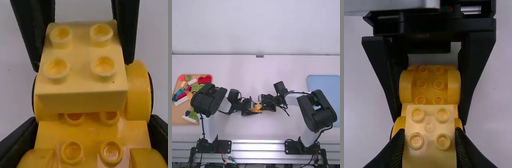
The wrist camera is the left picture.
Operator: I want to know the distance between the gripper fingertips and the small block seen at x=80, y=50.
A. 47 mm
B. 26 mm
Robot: A.
